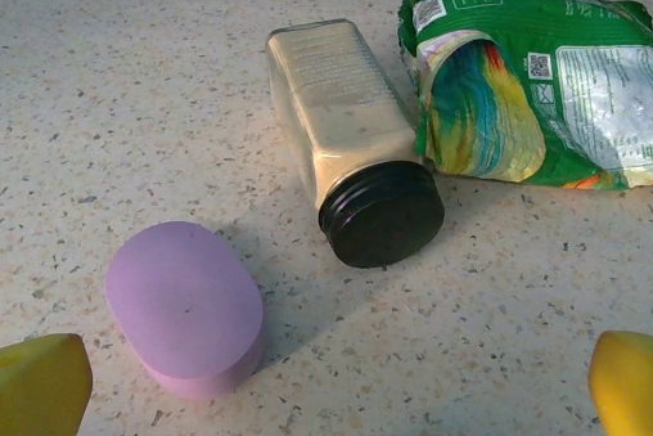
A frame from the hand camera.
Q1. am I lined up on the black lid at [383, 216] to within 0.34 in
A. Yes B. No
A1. B

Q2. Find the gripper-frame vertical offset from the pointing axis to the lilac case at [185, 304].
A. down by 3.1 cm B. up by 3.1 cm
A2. A

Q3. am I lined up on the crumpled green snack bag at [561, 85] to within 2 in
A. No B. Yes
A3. A

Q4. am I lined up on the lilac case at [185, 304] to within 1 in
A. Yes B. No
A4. B

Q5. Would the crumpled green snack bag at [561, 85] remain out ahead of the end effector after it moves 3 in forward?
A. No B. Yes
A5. B

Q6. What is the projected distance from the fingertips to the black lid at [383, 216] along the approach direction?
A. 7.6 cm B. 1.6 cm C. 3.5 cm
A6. A

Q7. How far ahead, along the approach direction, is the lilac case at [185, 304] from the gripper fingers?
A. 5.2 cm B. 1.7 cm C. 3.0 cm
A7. A

